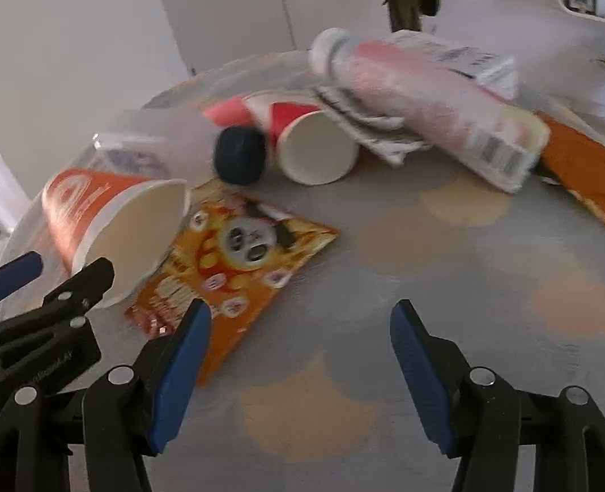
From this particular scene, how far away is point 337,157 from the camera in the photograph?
0.726 ft

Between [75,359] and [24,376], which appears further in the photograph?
[75,359]

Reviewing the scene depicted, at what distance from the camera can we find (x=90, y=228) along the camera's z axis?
0.148m

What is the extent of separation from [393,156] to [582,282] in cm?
13.3

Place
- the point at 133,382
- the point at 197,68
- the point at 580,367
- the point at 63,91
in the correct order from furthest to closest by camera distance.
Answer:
the point at 197,68 > the point at 63,91 > the point at 580,367 > the point at 133,382

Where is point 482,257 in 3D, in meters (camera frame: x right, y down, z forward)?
(0.099, 0.007, 0.174)

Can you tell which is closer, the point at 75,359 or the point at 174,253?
the point at 75,359

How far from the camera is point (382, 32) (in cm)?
152.9

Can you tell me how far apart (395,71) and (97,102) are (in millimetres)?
1955

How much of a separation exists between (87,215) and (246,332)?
102mm

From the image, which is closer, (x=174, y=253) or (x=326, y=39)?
(x=174, y=253)

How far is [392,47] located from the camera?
0.701 ft

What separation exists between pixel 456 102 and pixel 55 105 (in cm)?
192.1

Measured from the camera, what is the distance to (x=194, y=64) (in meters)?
2.033

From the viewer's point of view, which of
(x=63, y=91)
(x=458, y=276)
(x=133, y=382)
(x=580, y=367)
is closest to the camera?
(x=133, y=382)

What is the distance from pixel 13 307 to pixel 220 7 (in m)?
2.061

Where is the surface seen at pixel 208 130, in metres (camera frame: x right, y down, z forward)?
(-0.067, -0.081, 0.233)

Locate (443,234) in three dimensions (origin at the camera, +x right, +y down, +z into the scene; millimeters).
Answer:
(81, -6, 190)

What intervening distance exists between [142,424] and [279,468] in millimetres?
89

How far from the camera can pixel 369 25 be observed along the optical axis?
4.971 feet

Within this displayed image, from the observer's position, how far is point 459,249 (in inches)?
7.11

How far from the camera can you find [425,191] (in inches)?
8.50

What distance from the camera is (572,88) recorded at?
130.4 centimetres
